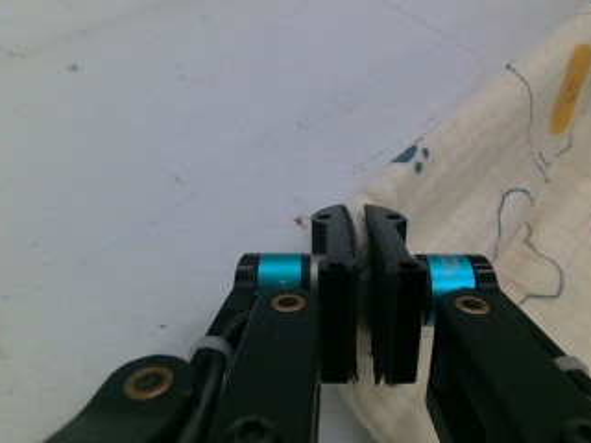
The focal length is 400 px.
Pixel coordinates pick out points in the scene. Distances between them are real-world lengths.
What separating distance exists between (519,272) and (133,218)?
157mm

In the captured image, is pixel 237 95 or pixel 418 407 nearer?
pixel 418 407

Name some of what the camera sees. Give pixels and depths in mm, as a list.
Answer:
- cloth (569, 185): 181 mm

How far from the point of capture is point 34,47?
9.07 inches

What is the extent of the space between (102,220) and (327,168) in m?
0.10

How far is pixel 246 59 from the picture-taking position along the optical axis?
23.0 centimetres

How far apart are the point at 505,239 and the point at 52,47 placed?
0.840 ft

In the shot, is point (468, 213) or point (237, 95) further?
point (237, 95)

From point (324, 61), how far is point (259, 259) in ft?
0.58

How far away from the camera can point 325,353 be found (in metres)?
0.08

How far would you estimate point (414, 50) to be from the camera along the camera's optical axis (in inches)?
9.55

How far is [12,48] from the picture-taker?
0.751 feet

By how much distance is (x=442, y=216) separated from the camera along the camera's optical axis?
0.15 m

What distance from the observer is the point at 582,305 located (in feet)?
0.47

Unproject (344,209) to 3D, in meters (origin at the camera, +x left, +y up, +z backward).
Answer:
(-0.014, 0.003, -0.111)

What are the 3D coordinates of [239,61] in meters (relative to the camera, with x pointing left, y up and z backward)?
(0.032, 0.091, -0.229)

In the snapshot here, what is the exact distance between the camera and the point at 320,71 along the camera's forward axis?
0.23 m

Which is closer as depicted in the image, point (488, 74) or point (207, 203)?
point (207, 203)
